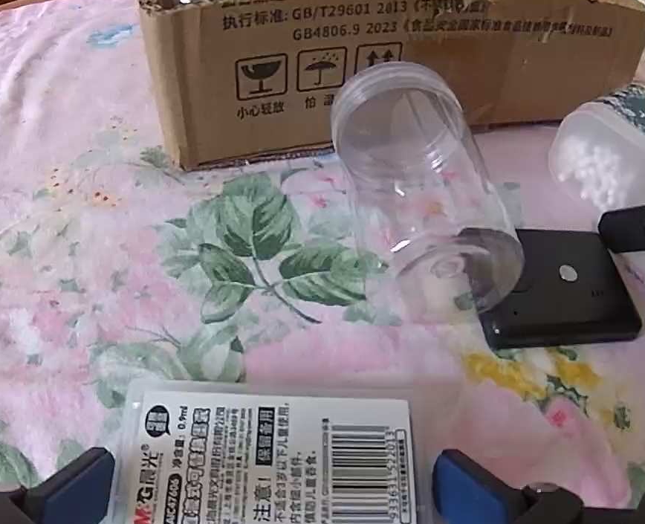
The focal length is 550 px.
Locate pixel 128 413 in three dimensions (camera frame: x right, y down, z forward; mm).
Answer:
(-59, 46, 157)

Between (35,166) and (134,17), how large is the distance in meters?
0.157

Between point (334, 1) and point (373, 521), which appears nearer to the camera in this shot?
point (373, 521)

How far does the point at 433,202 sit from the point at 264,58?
8.4cm

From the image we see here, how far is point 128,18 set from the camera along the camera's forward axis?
0.332m

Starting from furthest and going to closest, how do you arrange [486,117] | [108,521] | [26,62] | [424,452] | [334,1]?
1. [26,62]
2. [486,117]
3. [334,1]
4. [424,452]
5. [108,521]

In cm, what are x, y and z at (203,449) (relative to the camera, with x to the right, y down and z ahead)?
(-3.2, 5.1, 14.4)

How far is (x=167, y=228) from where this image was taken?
0.208m

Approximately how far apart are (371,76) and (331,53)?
19 mm

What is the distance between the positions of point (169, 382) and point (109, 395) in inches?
0.78

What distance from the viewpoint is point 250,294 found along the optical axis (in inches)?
7.53

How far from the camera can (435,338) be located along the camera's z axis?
7.26 inches

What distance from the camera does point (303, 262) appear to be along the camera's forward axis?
0.664 ft

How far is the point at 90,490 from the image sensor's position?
0.113 metres

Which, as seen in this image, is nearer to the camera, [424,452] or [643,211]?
[424,452]

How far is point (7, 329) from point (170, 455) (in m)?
0.082

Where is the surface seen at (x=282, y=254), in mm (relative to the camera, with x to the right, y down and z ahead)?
(-15, -3, 204)

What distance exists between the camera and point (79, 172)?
225 mm

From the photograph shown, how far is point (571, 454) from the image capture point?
0.159m

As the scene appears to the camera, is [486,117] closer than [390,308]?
No

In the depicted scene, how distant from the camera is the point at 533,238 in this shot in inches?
8.21

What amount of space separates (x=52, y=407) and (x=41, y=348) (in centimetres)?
2.4

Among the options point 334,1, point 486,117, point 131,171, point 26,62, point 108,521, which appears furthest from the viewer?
point 26,62
